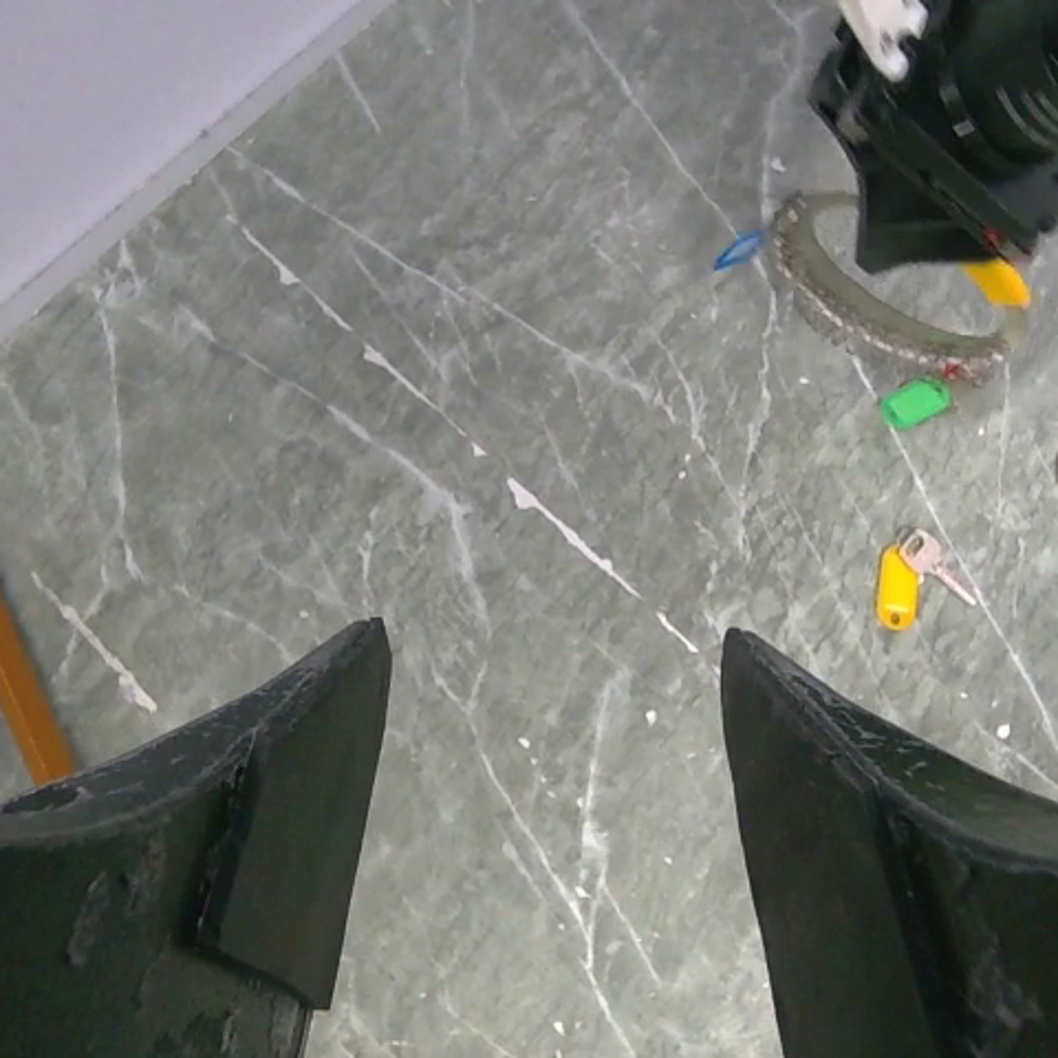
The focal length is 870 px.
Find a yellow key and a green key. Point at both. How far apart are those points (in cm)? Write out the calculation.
Yellow key: at (900, 583), depth ≈ 48.6 cm
Green key: at (924, 397), depth ≈ 48.0 cm
Difference across the image ≈ 10.4 cm
Depth difference = 48.6 − 48.0 = 0.6 cm
Distance = √(difference across the image² + depth difference²) = √(10.4² + 0.6²) = 10.4 cm
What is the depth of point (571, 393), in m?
0.505
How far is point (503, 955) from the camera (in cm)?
44.9
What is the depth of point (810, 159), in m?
0.536
